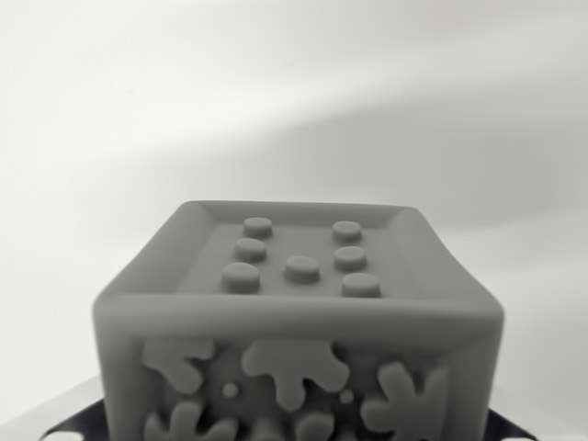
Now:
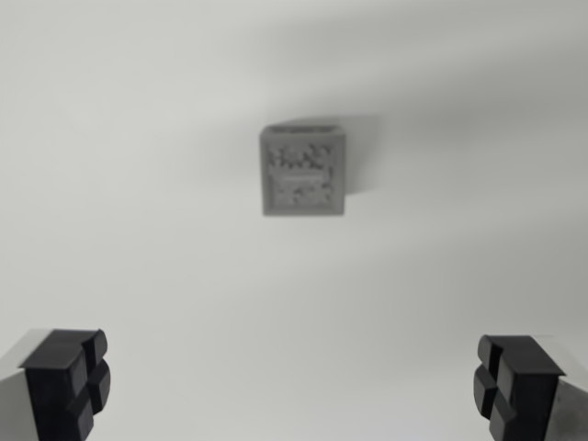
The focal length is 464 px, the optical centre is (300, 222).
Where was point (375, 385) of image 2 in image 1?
out of view
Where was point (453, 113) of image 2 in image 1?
[553, 126]
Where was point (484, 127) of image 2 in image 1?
out of view
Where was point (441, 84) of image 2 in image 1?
[536, 79]
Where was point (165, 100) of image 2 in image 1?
[79, 104]
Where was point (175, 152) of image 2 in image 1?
[98, 188]
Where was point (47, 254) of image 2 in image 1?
out of view
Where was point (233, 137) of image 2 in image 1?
[193, 164]
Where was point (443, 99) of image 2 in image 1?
[538, 104]
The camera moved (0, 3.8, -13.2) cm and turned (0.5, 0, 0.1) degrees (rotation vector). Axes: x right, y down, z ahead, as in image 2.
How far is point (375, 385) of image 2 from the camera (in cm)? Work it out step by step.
In image 1: out of view, so can't triangulate
Estimated depth ≈ 40.8 cm
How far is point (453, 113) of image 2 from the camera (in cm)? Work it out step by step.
In image 1: (553, 126)
Lens distortion: small
With the camera's turn undone = (553, 126) rotated by (-0.5, 0, -0.1) degrees = (552, 130)
Parallax in x = 552 - 453 = 99 px
Pixels from centre = 552 - 300 = 252 px
Depth = (focal length * move right - pixels from centre * move ahead) / parallax = (464 * 0 - 252 * (-13.2)) / 99 = (0 - (-3326.4)) / 99 = 3326.4 / 99 = 33.6 cm
